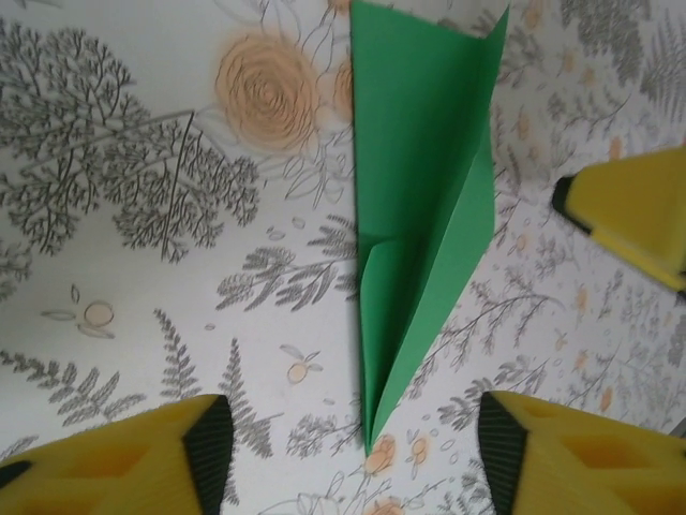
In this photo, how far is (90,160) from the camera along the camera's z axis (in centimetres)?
11.7

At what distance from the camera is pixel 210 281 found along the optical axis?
140 mm

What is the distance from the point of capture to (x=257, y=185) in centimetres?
14.7

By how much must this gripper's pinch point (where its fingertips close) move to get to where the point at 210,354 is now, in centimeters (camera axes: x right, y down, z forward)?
(-4.8, -0.2, 4.8)

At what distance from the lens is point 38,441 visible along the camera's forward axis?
113mm

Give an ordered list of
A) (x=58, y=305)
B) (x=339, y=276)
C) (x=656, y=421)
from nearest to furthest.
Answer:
(x=58, y=305) < (x=339, y=276) < (x=656, y=421)

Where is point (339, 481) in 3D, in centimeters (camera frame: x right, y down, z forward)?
(-0.3, 9.7, 18.0)

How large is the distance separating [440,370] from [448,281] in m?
0.047

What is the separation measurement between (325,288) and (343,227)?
1.01 inches

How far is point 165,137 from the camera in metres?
0.128

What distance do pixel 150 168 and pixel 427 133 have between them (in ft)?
0.397

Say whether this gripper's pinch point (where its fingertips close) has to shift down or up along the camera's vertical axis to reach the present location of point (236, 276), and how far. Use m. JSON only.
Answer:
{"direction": "up", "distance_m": 0.028}

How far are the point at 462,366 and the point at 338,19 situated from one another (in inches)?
6.95

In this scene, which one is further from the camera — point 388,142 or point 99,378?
point 388,142

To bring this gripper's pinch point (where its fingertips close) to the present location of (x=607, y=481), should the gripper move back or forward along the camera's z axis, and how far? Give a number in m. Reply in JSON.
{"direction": "back", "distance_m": 0.038}

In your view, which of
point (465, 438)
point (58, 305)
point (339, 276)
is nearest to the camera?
point (58, 305)

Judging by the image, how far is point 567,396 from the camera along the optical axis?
0.993ft

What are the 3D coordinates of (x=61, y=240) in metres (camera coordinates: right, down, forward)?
(-0.079, -0.005, 0.114)

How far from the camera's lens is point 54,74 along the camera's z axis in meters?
0.111

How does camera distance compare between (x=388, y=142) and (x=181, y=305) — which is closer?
(x=181, y=305)

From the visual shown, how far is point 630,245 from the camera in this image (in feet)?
0.387

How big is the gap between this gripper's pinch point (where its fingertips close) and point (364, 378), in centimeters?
8.7

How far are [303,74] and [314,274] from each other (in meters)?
0.075

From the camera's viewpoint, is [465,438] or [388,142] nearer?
[388,142]

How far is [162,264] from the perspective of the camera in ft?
0.429

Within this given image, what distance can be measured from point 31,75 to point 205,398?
0.096m

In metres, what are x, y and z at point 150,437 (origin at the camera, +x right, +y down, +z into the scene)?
(-0.033, 0.030, 0.070)
